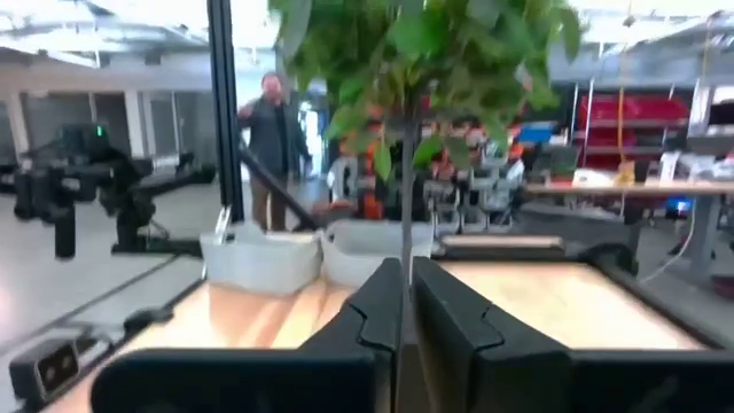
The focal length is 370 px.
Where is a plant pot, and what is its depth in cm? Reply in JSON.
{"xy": [268, 264], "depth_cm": 58.4}
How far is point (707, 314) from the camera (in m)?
2.232
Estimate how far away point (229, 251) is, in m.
0.605
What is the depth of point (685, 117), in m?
4.323
